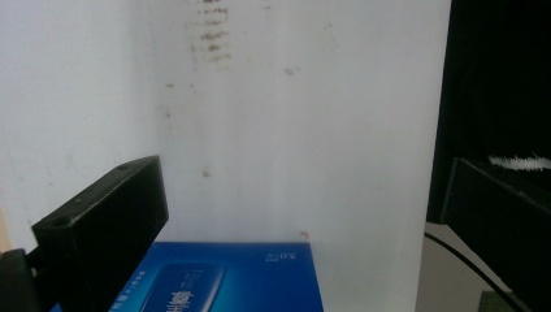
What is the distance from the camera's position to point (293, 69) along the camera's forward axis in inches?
11.49

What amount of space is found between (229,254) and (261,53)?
0.22 meters

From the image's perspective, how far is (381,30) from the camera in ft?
0.93

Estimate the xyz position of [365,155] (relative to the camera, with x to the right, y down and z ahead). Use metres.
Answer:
(0.100, -0.001, 0.313)

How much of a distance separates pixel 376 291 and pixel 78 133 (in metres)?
0.40

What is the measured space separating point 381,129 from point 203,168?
201 mm

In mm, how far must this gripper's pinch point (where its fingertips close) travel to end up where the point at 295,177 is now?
207

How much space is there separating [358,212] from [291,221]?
0.256ft

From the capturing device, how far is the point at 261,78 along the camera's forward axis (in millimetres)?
294

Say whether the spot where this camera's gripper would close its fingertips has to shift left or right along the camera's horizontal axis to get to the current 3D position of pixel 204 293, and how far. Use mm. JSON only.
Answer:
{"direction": "left", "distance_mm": 73}

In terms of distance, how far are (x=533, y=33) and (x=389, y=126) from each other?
16.3 cm

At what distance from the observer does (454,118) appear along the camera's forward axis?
303 millimetres

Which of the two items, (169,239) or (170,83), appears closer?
(170,83)

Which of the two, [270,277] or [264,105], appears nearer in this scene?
[270,277]

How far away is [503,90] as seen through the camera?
0.29 meters

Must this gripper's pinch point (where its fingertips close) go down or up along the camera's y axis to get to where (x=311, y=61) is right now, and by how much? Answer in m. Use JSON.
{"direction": "up", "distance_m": 0.105}

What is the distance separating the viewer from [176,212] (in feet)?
1.08

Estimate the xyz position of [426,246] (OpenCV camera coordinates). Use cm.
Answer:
(18.7, 11.1, 34.6)

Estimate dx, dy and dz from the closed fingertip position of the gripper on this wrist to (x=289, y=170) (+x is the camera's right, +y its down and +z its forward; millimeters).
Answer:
(5, 9, 204)

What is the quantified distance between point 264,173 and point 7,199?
0.30 meters

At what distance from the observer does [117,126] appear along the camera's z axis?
1.004 feet

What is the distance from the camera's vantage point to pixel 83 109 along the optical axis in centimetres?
30.2

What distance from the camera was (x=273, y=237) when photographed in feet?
1.10

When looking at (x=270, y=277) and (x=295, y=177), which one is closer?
(x=270, y=277)

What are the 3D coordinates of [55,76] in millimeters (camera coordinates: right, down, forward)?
(-232, -84, 294)
